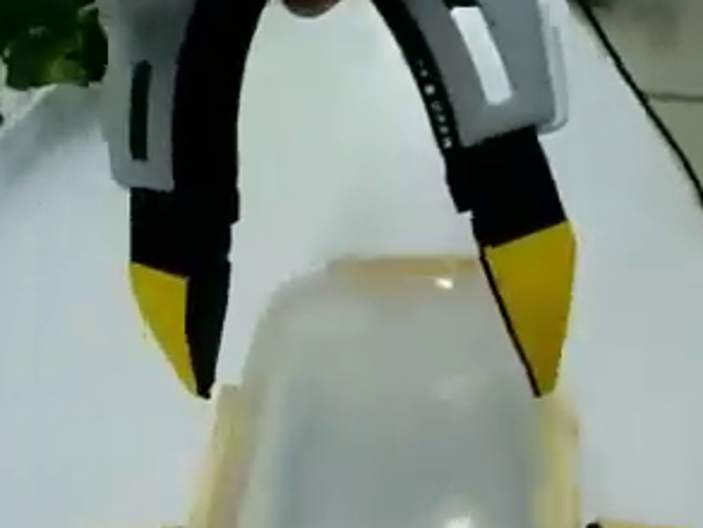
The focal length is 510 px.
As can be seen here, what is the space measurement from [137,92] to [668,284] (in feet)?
0.895

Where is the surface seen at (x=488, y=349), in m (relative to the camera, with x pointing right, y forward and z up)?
(0.068, 0.245, -0.042)

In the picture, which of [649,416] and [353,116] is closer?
[649,416]

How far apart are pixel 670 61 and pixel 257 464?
101.13 inches

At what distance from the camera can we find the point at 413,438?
0.222 m

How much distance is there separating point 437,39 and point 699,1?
3.754 meters

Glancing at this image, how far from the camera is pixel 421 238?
0.305 metres

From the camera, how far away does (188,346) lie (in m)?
0.147

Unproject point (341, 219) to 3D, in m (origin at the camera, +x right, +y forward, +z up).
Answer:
(-0.006, 0.329, 0.029)

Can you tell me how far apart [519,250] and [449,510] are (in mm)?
136

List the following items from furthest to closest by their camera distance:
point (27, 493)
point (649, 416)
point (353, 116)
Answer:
point (353, 116)
point (27, 493)
point (649, 416)

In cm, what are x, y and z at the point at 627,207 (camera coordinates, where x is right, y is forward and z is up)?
(17.7, 29.3, 3.9)

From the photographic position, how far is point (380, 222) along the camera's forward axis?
0.320 m

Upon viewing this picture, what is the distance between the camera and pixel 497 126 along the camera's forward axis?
0.337ft

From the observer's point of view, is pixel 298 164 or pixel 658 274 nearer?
pixel 658 274

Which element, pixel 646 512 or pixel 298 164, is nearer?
pixel 646 512

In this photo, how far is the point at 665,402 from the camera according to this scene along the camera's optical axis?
20.5 centimetres

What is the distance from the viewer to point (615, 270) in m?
0.262

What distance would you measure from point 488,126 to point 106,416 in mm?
257

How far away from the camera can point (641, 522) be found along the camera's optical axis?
17.1 centimetres

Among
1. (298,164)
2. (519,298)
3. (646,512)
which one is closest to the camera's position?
(519,298)

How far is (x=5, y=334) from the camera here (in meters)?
0.321

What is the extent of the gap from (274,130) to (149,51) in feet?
1.018
